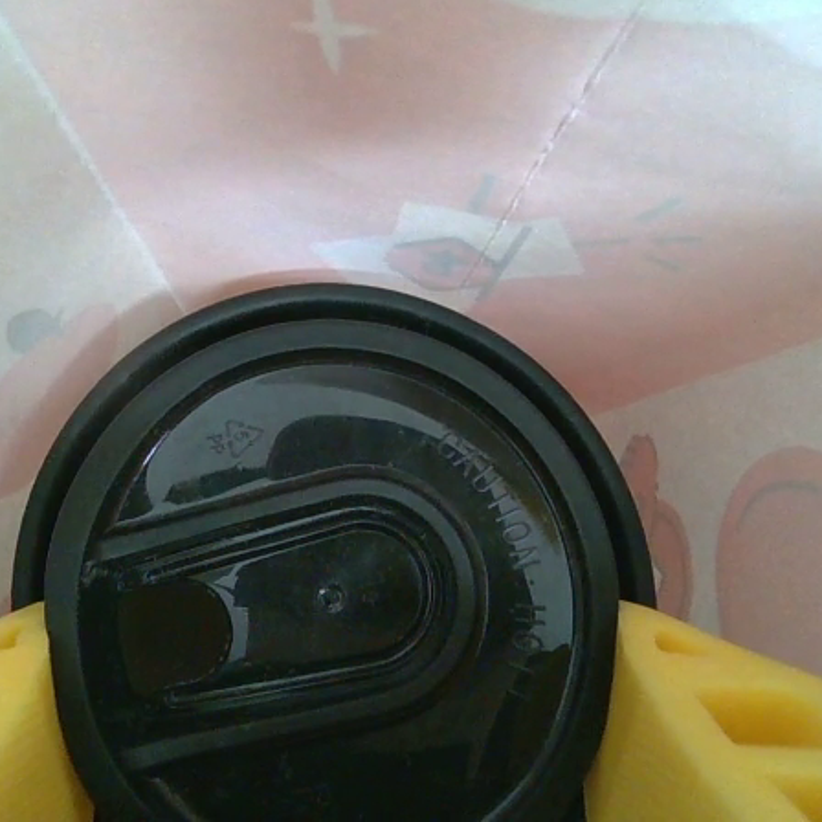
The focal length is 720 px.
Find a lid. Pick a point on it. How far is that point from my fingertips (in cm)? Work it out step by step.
Where the fingertips would meet: pixel (337, 650), depth ≈ 9.4 cm
Lid: pixel (331, 551), depth ≈ 8.7 cm
Forward = object depth - fingertip depth = 8.7 - 9.4 = -0.7 cm
Right of the fingertips ≈ -0.1 cm
Down from the fingertips ≈ -1.4 cm
Total distance = √(forward² + right² + down²) = √((-0.7)² + (-0.1)² + (-1.4)²) = 1.6 cm
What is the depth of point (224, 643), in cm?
8.5
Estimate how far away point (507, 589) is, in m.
0.087
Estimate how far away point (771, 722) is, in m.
0.071
